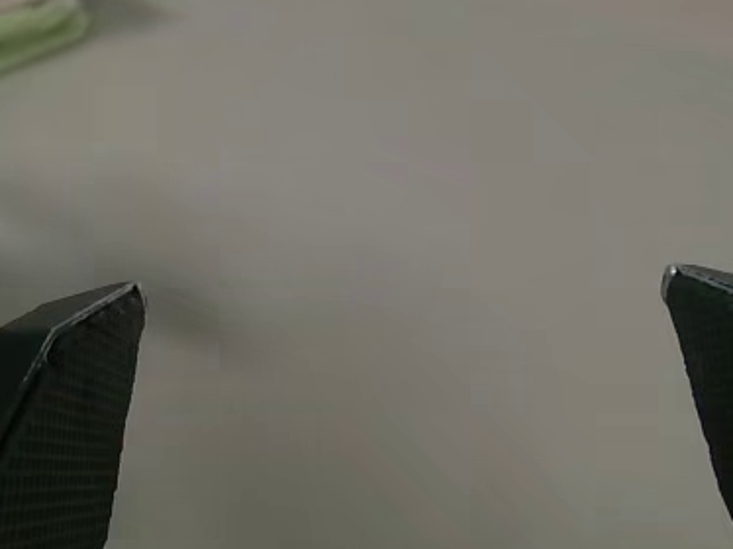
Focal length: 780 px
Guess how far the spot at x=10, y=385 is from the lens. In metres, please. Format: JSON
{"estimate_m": 0.068}

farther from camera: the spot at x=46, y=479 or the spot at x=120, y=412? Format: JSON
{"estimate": "spot at x=120, y=412"}

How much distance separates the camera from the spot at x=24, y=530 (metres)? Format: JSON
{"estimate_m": 0.065}

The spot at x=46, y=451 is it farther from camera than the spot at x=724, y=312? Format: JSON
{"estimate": false}

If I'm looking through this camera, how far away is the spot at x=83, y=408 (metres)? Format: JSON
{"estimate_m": 0.078}

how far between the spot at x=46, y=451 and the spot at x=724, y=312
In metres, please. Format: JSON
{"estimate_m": 0.074}

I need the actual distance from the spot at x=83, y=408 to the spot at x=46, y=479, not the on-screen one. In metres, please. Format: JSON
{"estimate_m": 0.010}

